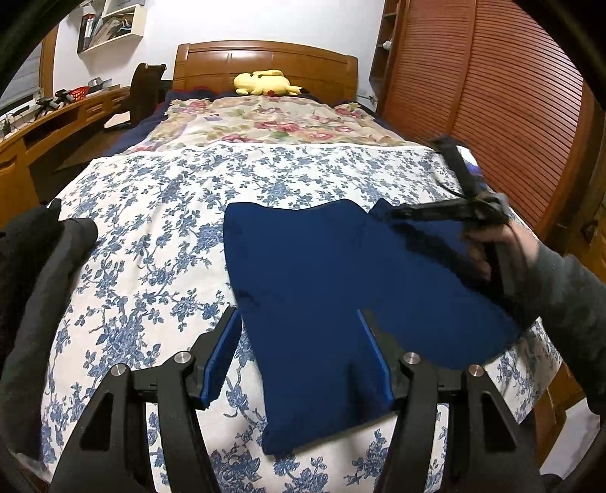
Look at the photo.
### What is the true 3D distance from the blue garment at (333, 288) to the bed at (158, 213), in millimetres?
approx. 303 mm

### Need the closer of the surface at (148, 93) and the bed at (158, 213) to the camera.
the bed at (158, 213)

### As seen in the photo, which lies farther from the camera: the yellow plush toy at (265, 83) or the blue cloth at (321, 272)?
the yellow plush toy

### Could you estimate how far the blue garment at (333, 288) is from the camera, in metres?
approx. 0.243 m

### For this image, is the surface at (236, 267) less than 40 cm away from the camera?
yes

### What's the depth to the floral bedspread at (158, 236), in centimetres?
approx. 29.8 cm

